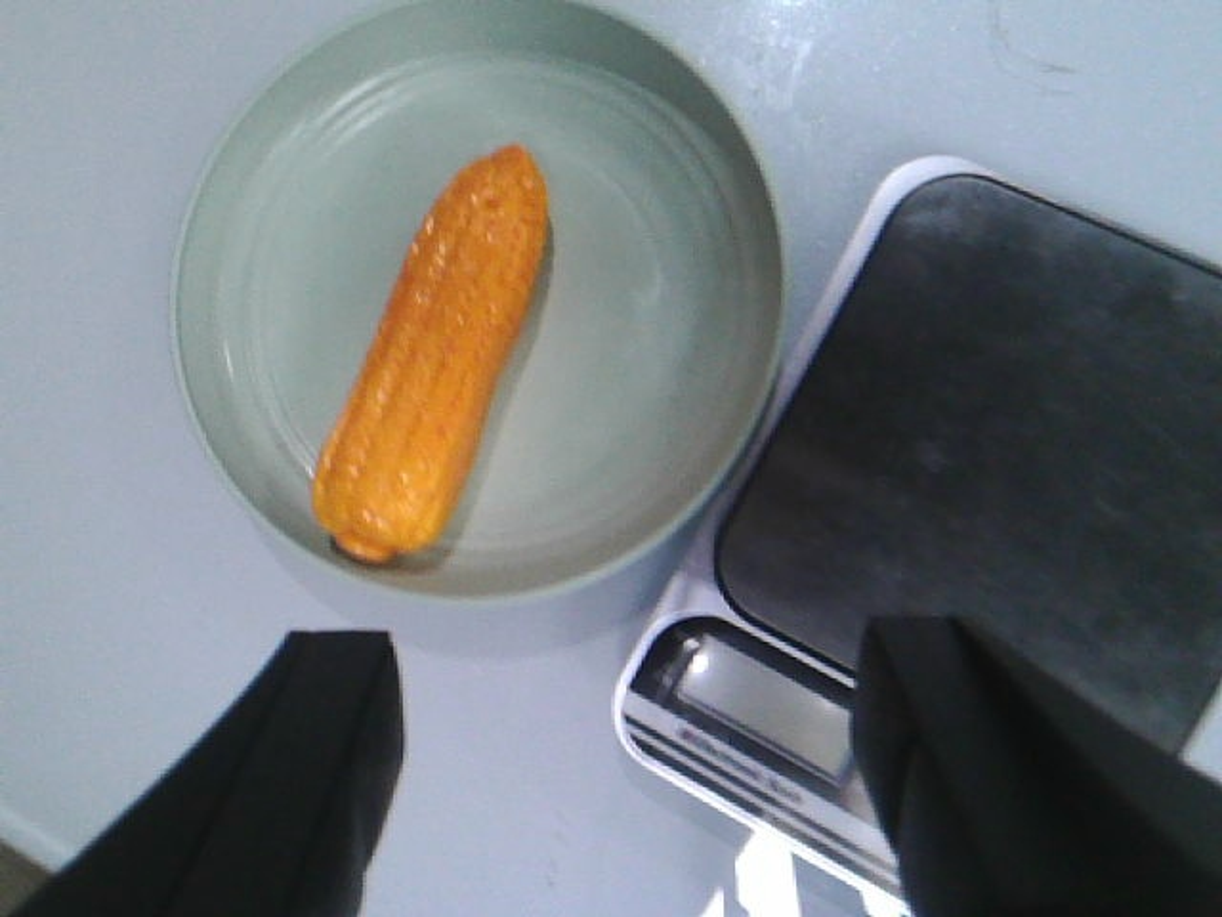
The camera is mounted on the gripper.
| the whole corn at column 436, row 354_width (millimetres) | 40 |
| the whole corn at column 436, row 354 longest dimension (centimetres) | 13.4 |
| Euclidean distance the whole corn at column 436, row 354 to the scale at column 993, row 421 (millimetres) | 159 |
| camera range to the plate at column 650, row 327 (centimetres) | 30.3 |
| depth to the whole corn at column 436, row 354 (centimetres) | 27.8 |
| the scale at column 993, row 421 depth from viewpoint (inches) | 10.2 |
